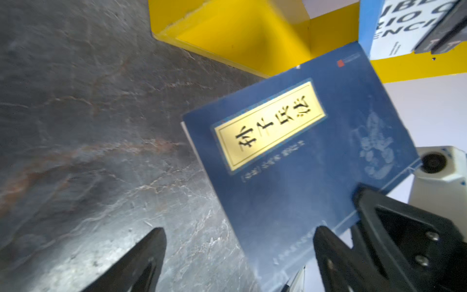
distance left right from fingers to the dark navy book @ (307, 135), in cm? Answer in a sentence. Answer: The sideways correction needed to align the end effector with the dark navy book @ (307, 135) is 5.8 centimetres to the right.
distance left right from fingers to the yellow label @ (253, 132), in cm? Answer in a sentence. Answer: The sideways correction needed to align the end effector with the yellow label @ (253, 132) is 1.4 centimetres to the right.
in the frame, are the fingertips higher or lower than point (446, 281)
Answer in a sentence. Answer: The fingertips are higher in the frame.
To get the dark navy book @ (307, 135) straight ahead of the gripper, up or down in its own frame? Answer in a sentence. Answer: To aim directly at the dark navy book @ (307, 135), the end effector must shift, in its own frame, up.
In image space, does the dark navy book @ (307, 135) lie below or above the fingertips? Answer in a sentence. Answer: The dark navy book @ (307, 135) appears above the fingertips in the camera image.
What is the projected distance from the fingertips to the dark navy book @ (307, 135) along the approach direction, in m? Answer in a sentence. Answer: For the fingertips to be even with the dark navy book @ (307, 135), the arm must advance 0.058 metres.
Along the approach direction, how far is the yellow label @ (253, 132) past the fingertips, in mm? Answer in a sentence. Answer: The remaining forward travel before the fingers are even with the yellow label @ (253, 132) is 48 millimetres.
